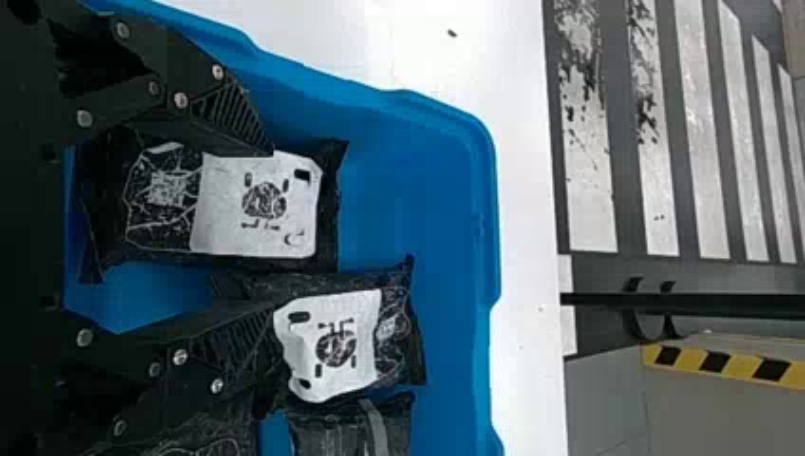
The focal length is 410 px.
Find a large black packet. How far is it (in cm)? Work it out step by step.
Location: (344, 337)
Endpoints: (312, 276), (326, 399)
Apparent size = √((326 − 312)² + (399 − 276)²) = 124 px
Actual size ≈ 6.4 cm
Depth = focal length × actual size ÷ apparent size = 410 × 6.4 ÷ 124 = 21.2 cm
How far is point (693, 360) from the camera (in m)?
1.843
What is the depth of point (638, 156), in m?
2.255
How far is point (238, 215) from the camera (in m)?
0.202
